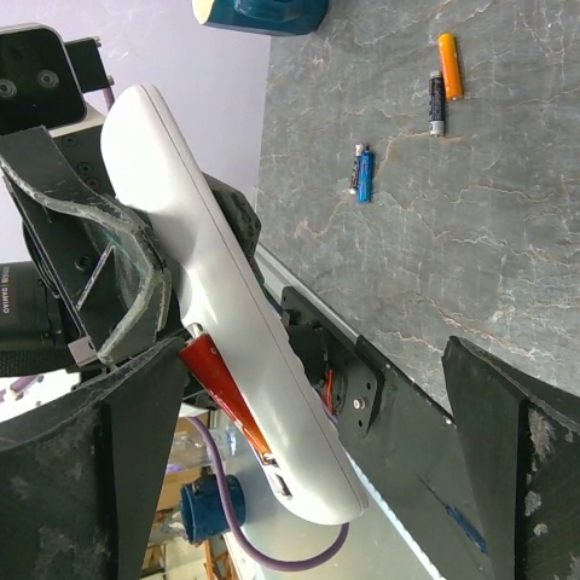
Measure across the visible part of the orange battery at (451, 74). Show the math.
Physical size ≈ 4.5 cm
Opposite edges: (445, 33), (455, 100)
Size in the image = √((455 − 445)² + (100 − 33)²) = 68 px
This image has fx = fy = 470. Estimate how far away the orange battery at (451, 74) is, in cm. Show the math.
Depth = focal length × physical size ÷ size in the image = 470 × 4.5 ÷ 68 = 31.1 cm
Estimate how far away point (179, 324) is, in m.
0.19
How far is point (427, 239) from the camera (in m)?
0.35
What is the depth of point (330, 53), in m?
0.45
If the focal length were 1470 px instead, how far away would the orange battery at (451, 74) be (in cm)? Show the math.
Depth = focal length × physical size ÷ size in the image = 1470 × 4.5 ÷ 68 = 97.3 cm
